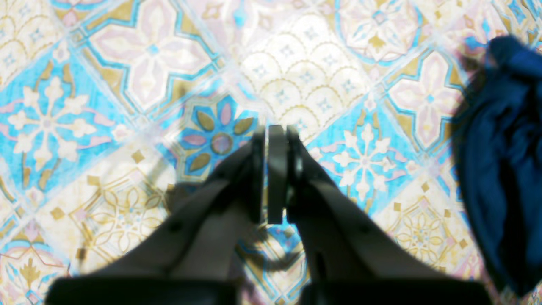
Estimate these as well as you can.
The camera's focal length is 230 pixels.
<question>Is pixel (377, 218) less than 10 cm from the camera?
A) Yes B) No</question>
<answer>B) No</answer>
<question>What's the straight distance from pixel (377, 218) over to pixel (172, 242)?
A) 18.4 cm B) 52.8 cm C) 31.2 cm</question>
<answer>A) 18.4 cm</answer>
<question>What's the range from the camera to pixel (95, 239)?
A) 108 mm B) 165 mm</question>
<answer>B) 165 mm</answer>
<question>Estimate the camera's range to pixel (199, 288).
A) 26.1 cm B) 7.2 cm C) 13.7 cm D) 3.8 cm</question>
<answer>D) 3.8 cm</answer>
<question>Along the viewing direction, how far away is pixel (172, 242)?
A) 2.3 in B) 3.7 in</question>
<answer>A) 2.3 in</answer>
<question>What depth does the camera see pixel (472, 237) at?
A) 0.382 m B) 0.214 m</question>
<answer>B) 0.214 m</answer>
